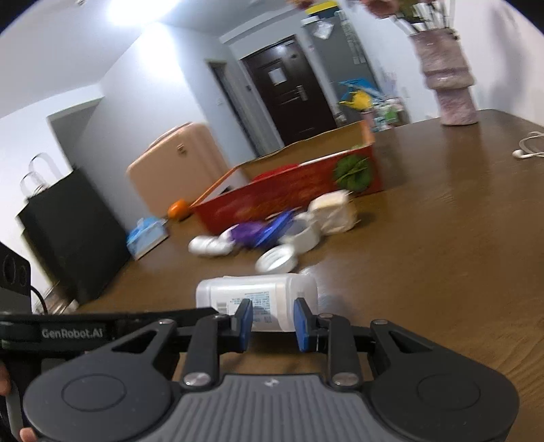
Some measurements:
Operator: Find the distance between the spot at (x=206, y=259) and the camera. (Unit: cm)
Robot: Approximately 40.5 cm
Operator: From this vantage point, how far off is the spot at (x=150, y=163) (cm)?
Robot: Approximately 69.8 cm
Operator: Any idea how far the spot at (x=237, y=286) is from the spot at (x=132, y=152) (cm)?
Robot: Approximately 379.2 cm
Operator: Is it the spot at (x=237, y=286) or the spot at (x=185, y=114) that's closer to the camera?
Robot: The spot at (x=237, y=286)
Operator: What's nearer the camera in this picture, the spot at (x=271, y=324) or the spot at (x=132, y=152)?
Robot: The spot at (x=271, y=324)
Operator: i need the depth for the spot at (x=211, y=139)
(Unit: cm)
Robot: Approximately 73.3 cm
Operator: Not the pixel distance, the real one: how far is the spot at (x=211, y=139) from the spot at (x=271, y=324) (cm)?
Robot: Approximately 71.6 cm
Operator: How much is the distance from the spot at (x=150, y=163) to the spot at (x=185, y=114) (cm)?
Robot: Approximately 244.6 cm
